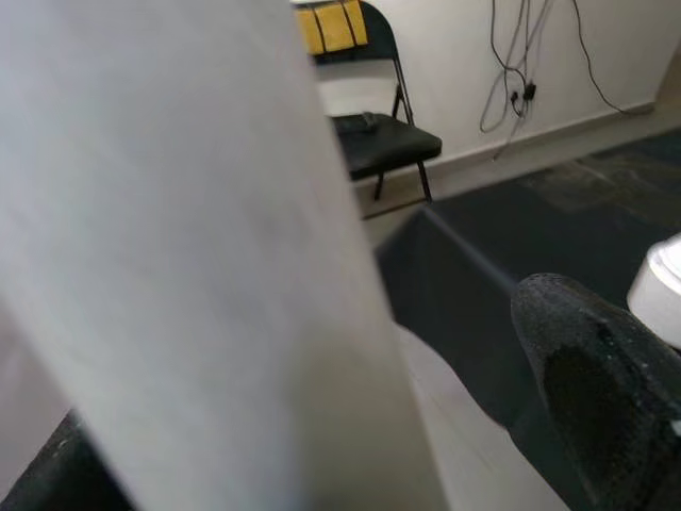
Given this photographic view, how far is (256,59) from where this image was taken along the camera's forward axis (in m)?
0.069

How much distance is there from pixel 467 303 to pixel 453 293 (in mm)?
16

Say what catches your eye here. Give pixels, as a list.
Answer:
- black folding chair [378,132]

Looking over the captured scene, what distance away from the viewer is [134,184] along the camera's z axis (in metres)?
0.060

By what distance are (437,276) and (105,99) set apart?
305mm

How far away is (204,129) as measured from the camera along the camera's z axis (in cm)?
6.2

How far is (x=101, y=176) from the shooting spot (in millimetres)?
60

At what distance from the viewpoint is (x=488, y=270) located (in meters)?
0.305

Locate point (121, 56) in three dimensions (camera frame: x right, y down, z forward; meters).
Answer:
(-0.031, -0.027, 0.060)

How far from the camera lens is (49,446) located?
0.064 m

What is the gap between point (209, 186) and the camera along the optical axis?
62 millimetres

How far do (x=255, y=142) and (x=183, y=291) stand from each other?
0.99 inches

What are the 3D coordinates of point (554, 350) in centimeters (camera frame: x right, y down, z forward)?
(3.9, 1.9, 7.8)

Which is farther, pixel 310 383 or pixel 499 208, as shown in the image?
pixel 499 208

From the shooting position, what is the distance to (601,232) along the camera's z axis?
13.54 inches

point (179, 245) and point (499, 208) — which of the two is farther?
point (499, 208)

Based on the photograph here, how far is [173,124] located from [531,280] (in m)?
0.077
